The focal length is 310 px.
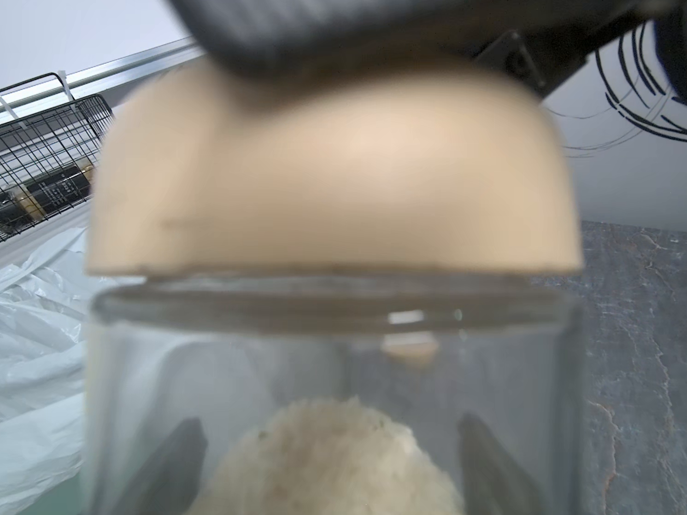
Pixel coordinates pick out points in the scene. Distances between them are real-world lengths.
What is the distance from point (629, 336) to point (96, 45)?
805 mm

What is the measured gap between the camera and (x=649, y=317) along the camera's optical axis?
385 millimetres

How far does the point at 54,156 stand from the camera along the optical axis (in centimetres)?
41.8

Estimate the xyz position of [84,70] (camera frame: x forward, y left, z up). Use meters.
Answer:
(0.420, 0.368, 0.249)

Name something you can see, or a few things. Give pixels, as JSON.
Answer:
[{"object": "clear jar", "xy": [330, 364]}]

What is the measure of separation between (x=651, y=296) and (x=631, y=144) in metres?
0.232

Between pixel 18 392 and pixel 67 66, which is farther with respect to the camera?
pixel 67 66

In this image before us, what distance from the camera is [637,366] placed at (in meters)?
0.347

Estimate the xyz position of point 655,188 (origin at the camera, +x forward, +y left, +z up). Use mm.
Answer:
(505, -483, 101)

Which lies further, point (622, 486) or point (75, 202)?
point (75, 202)

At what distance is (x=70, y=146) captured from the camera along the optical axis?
428 millimetres

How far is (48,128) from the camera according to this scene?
406 mm

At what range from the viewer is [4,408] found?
5.73 inches

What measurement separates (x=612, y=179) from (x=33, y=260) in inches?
30.67

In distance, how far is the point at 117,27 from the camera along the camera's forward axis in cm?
46.0

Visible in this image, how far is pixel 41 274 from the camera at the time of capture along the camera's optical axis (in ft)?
0.853

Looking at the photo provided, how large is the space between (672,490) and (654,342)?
0.497 feet

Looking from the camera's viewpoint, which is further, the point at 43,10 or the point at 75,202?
the point at 43,10
